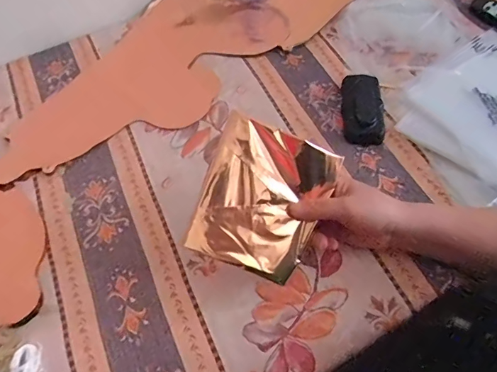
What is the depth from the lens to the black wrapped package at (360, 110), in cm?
52.6
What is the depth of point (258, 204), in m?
0.380
